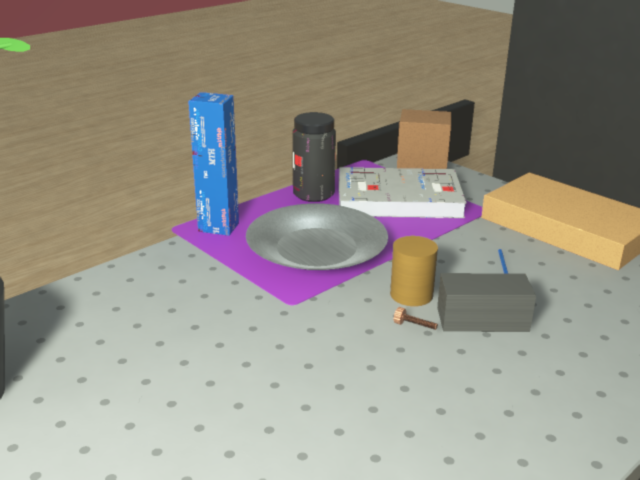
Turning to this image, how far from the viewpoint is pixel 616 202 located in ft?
3.50

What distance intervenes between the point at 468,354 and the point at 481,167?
247.4 centimetres

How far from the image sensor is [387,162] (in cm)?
128.5

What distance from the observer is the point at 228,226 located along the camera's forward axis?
1.03 m

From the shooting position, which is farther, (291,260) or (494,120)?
(494,120)

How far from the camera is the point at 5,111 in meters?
3.77

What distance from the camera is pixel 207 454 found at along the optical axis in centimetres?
67.8

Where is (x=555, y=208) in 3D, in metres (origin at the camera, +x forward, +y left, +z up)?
(1.048, -0.324, 0.043)

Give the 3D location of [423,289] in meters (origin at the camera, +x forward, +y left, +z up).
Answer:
(0.885, -0.120, -0.058)

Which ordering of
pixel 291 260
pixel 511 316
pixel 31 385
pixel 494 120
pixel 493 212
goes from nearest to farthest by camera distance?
pixel 31 385 → pixel 511 316 → pixel 291 260 → pixel 493 212 → pixel 494 120

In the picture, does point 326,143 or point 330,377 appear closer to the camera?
point 330,377

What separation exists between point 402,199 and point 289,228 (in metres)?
0.17

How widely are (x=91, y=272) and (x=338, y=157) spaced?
190.1 centimetres

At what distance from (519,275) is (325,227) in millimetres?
296

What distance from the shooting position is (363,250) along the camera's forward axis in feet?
3.25

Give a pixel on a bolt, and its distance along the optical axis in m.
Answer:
(403, 317), 0.855 m

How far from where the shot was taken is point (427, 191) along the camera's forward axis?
111.9 centimetres

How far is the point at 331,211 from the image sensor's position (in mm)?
1072
